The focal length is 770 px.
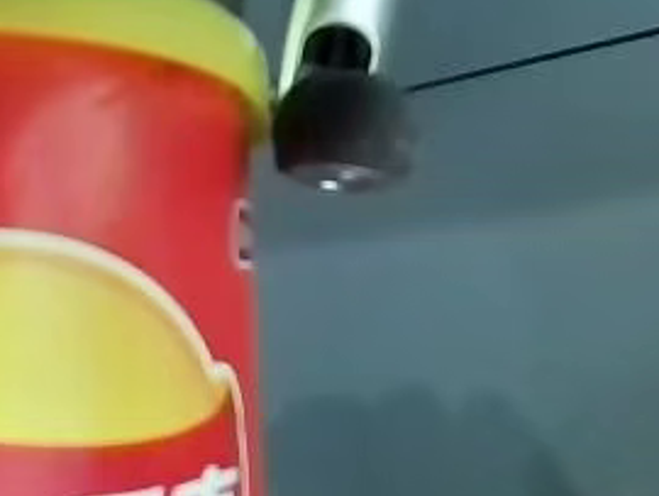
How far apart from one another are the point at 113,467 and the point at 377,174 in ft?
0.163

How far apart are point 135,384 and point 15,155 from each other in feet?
0.070

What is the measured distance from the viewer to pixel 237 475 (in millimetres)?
72

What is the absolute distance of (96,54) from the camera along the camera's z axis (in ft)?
0.201

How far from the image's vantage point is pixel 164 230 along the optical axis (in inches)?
2.60

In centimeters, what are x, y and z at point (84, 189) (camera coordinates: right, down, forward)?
(-2.0, -0.5, 6.0)

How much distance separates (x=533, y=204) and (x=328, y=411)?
0.080 metres

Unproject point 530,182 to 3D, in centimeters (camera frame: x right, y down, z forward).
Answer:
(4.7, -1.6, 20.9)

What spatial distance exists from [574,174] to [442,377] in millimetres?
62

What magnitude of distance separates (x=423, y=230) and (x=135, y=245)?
0.158 metres

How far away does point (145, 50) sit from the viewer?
65 mm

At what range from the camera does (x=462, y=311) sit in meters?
0.220

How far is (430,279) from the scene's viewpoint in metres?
0.220

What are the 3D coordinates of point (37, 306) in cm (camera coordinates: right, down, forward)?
(-2.3, 0.5, 5.7)

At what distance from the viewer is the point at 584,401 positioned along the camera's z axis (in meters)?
0.221

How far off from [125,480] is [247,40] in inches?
1.75

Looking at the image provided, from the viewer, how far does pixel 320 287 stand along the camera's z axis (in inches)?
8.87

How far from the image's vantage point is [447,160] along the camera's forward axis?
21.0cm
